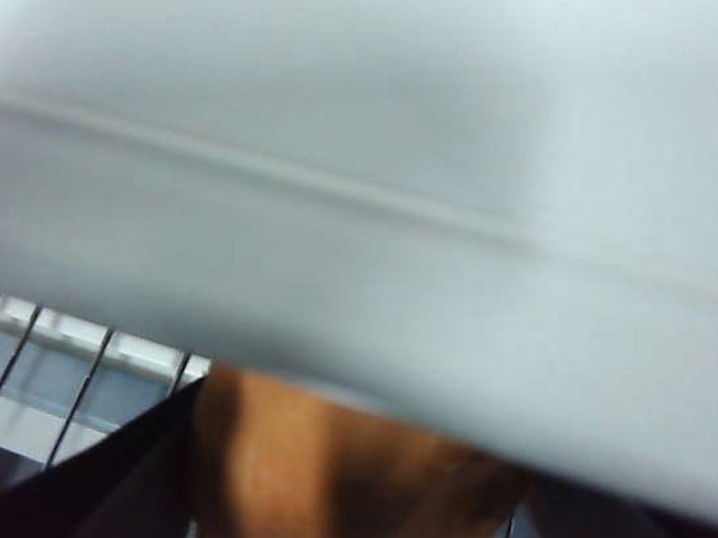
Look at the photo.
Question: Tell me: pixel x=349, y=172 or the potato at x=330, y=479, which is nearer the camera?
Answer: Pretty sure it's the potato at x=330, y=479.

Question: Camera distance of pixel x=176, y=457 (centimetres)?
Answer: 10 centimetres, roughly.

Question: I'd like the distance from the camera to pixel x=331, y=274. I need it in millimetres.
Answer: It's roughly 94 millimetres from the lens.

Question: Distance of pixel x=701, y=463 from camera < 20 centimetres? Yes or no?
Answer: Yes.

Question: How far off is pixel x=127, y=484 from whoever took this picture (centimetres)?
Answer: 8 centimetres, roughly.

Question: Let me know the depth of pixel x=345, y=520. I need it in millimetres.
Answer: 78 millimetres, roughly.

